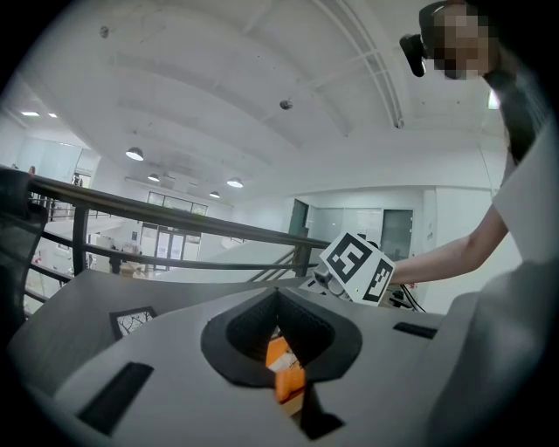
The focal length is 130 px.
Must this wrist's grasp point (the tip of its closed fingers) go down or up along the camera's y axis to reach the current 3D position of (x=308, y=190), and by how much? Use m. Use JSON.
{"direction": "up", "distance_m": 0.891}

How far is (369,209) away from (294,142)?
3.037m

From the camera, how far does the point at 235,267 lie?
2.326ft

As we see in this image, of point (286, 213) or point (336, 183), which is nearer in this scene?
point (336, 183)

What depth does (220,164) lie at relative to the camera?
4.474 metres

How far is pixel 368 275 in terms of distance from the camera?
129 mm

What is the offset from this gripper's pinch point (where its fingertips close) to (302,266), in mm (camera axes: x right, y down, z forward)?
(207, 318, 983)

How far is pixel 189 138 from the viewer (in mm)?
3208

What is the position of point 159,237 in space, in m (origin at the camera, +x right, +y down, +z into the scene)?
(-5.491, 0.658, 4.887)

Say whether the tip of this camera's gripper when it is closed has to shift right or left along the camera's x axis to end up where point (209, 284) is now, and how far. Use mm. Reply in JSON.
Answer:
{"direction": "left", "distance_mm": 304}

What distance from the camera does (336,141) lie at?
2758 mm

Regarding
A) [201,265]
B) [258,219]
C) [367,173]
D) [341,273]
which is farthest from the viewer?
[258,219]

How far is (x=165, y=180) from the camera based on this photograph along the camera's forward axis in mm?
4480

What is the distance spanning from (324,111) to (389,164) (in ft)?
5.462

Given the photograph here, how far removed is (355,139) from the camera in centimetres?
240.5

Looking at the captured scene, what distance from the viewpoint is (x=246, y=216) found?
5820mm

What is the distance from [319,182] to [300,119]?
5.086 feet

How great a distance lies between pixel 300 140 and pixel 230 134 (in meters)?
2.020

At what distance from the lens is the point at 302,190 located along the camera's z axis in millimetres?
3379

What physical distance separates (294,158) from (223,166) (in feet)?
8.986

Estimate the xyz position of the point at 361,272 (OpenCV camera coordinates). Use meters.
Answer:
(0.100, 0.059, 0.137)

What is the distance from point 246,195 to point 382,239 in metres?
5.280

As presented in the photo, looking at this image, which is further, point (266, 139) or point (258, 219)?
point (258, 219)

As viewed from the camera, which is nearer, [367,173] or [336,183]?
[367,173]

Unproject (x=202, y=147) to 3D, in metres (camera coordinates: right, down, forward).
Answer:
(-2.497, -2.546, 3.648)

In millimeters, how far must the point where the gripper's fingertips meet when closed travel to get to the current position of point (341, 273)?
89

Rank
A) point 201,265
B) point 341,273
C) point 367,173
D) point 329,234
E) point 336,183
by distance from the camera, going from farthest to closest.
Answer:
1. point 329,234
2. point 336,183
3. point 367,173
4. point 201,265
5. point 341,273
